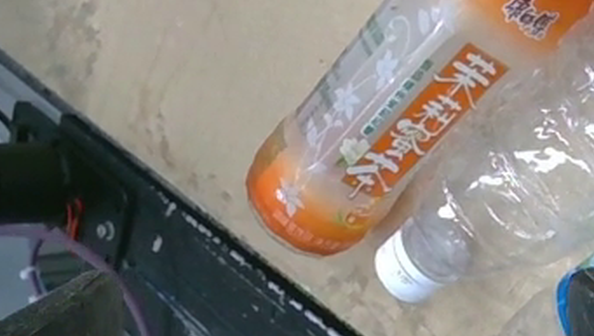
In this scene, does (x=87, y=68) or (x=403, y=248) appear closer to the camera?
(x=403, y=248)

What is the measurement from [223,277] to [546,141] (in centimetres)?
26.8

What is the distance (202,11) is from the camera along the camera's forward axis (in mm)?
480

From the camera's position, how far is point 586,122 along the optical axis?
0.23 m

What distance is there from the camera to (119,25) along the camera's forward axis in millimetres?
554

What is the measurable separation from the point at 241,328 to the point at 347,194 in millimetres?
168

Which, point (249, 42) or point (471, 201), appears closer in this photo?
point (471, 201)

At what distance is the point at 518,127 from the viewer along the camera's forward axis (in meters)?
0.25

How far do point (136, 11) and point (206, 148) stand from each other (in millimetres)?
125

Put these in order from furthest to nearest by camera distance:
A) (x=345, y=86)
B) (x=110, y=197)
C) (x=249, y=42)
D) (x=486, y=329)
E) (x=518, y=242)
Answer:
(x=110, y=197) → (x=249, y=42) → (x=486, y=329) → (x=345, y=86) → (x=518, y=242)

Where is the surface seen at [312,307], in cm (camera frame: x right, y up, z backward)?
(0.9, -7.8, -41.8)

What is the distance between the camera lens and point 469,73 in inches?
10.88

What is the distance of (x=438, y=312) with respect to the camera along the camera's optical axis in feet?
1.14

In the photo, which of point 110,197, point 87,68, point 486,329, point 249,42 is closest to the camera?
point 486,329

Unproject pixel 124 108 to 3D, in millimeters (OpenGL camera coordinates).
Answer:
(-123, 42, -553)

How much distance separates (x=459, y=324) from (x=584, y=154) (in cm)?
13.1

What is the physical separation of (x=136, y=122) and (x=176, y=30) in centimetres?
7.9

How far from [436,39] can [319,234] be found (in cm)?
10.5

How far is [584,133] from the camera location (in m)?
0.23

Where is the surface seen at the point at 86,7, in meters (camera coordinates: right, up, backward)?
(-0.160, 0.122, -0.592)

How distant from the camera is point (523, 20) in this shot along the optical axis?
0.841ft

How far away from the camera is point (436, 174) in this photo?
0.919 ft

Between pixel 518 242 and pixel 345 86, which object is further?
pixel 345 86
